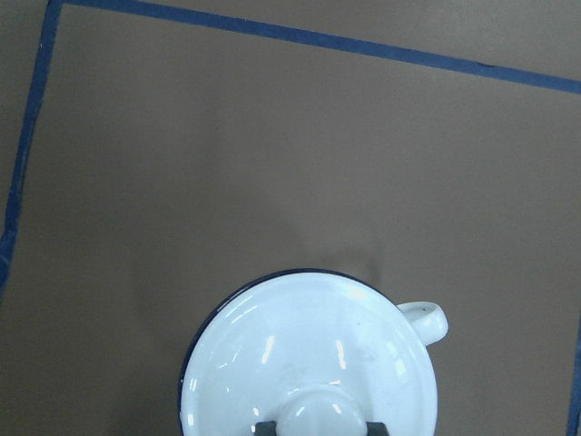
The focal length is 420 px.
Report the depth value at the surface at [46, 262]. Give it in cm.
27.7 centimetres.
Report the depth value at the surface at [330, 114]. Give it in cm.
29.4 centimetres.
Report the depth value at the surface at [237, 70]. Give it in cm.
29.1 centimetres.
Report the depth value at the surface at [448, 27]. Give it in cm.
30.2 centimetres.
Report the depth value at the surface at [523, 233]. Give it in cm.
30.0 centimetres.
